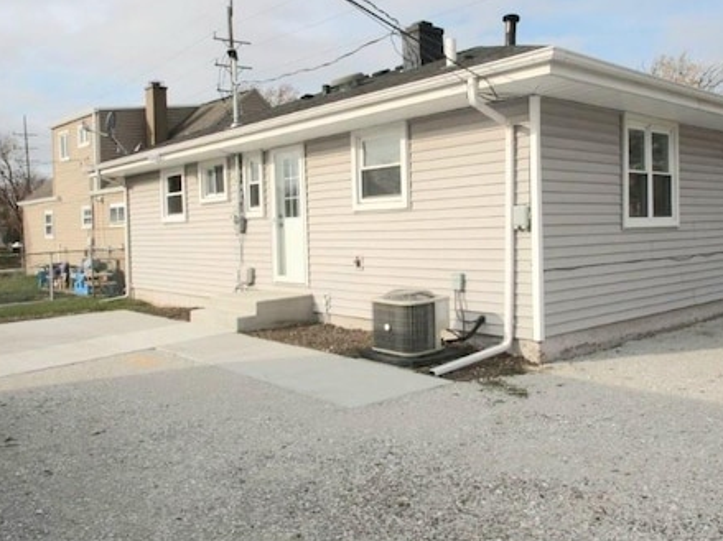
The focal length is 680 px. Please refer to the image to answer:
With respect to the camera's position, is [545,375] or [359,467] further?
[545,375]

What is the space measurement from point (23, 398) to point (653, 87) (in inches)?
280

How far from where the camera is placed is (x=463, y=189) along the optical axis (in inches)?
308

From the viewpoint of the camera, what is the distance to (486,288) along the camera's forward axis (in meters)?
7.63

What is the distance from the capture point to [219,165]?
39.7 feet

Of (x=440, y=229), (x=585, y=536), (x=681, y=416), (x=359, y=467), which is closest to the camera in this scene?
(x=585, y=536)

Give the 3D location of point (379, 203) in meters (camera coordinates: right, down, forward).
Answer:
(0.24, -0.89, 8.90)

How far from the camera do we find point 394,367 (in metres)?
7.13

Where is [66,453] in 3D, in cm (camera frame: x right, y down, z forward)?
(-205, 127, 483)

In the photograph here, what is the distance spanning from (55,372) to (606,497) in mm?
6064

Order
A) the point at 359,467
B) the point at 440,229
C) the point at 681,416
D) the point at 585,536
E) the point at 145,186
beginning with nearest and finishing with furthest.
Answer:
the point at 585,536 → the point at 359,467 → the point at 681,416 → the point at 440,229 → the point at 145,186

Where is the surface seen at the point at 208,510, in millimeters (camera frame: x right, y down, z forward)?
(-834, 1309, 3768)

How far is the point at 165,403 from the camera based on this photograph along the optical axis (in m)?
6.09

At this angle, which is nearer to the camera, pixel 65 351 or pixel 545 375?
pixel 545 375

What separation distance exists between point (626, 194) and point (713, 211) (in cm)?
264

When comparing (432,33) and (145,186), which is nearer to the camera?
(432,33)

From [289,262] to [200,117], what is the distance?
16.6 metres

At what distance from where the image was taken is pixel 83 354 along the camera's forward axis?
8.54 metres

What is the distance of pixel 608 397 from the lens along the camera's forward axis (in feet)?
19.3

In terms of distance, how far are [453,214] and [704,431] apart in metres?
3.83

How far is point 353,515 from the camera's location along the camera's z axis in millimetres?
3648

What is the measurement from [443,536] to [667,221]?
22.8 ft

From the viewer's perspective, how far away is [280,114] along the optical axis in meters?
10.7
